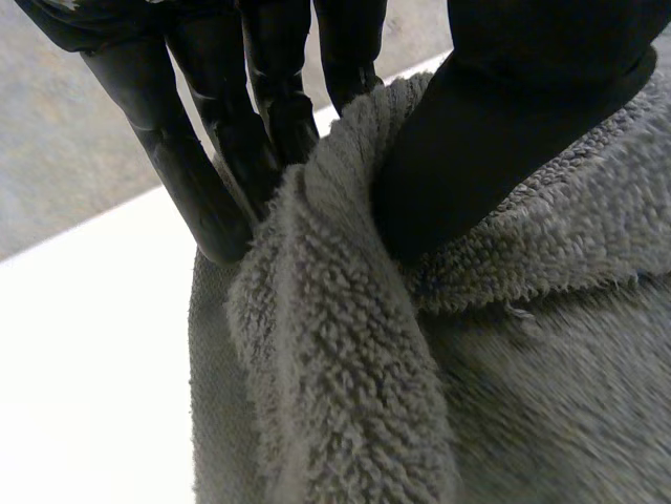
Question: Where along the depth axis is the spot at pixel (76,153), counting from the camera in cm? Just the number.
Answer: 57.5

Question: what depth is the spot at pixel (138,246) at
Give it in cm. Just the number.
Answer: 42.4

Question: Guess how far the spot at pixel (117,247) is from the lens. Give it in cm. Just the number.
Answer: 44.5

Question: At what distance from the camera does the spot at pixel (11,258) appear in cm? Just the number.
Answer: 57.9

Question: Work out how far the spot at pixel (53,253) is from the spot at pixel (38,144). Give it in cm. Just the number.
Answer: 16.0

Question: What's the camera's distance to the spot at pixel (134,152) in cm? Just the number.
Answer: 60.2

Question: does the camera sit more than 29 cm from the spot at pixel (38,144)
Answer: Yes

